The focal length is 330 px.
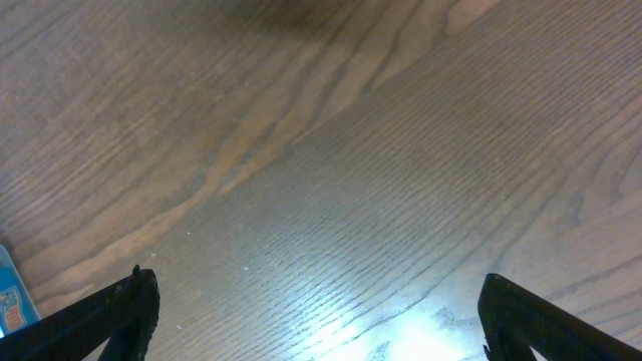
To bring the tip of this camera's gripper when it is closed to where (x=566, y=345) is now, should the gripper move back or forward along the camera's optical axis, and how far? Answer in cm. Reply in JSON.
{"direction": "back", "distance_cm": 3.1}

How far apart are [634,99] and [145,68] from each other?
380 mm

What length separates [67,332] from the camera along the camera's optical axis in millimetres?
62

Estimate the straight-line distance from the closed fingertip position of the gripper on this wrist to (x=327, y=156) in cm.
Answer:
17.5

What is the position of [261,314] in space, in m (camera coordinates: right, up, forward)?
(-0.049, -0.116, 0.279)

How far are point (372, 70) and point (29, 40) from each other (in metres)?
0.279

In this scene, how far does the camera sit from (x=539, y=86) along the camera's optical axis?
0.248 m

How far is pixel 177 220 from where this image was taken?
273 mm

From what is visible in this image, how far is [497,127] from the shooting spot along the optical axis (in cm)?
25.3

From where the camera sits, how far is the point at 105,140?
269mm

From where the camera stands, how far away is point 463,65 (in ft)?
0.816

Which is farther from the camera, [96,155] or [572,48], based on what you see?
[96,155]

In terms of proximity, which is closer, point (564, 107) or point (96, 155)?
point (564, 107)

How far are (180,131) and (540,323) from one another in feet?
0.861

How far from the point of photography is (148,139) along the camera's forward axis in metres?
0.267

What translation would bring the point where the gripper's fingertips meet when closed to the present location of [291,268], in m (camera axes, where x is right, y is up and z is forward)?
(-0.022, -0.040, 0.178)

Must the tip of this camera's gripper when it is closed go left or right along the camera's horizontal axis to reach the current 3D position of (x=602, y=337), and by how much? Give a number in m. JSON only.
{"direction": "right", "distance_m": 0.054}

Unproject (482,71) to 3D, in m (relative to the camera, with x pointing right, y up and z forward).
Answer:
(0.126, 0.082, 0.249)

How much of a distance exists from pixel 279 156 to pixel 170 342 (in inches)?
7.57

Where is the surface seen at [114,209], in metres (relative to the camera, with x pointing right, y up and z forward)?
(-0.173, -0.026, 0.275)

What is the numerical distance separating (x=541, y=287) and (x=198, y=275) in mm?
286

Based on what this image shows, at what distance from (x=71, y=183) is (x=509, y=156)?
0.361 metres

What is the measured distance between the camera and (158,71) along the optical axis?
26.1cm

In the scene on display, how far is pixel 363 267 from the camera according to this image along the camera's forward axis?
27.0 cm
